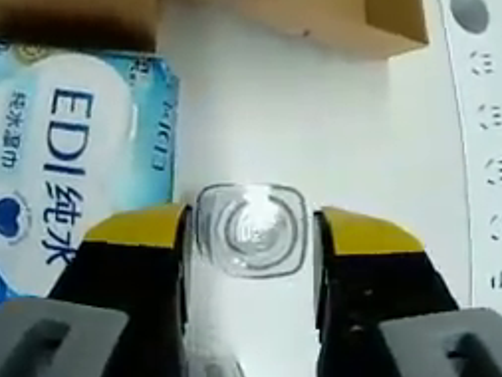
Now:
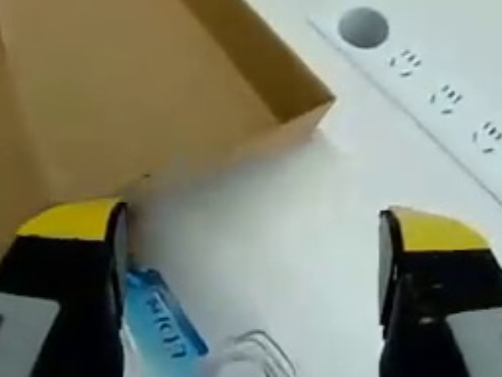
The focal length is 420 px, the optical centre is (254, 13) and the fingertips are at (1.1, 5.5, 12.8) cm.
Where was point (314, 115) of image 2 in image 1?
[400, 44]
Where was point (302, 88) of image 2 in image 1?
[407, 13]
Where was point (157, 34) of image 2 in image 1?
out of view
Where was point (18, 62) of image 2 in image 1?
out of view
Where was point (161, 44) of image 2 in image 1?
out of view
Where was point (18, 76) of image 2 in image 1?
out of view
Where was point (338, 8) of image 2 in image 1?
out of view
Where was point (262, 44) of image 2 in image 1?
out of view
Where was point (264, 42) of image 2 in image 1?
out of view
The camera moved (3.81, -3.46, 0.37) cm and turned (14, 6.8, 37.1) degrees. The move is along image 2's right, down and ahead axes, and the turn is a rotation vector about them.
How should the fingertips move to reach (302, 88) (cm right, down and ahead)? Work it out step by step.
Match in image 1: (407, 13)
Lens distortion: too large to triangulate
Estimated depth ≈ 25.5 cm
Right of the camera = (x − centre x) × depth ÷ focal length = (302 − 254) × 25.5 ÷ 420 = 2.9 cm
Down from the camera = (y − centre y) × depth ÷ focal length = (88 − 13) × 25.5 ÷ 420 = 4.6 cm
Offset = (right, down, depth) − fingertips = (2.9, 4.6, 25.5) − (1.1, 5.5, 12.8) = (1.8, -0.9, 12.7) cm
If I closed now, would that point be between the fingertips? no
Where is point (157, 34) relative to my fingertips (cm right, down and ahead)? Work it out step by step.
Match in image 1: out of view, so can't triangulate
Estimated depth ≈ 29.2 cm
Right of the camera ≈ -6.9 cm
Down from the camera ≈ 1.5 cm
Offset = (right, down, depth) − fingertips = (-6.9, 1.5, 29.2) − (1.1, 5.5, 12.8) = (-8.0, -4.0, 16.4) cm
If I closed now, would that point be between the fingertips? no
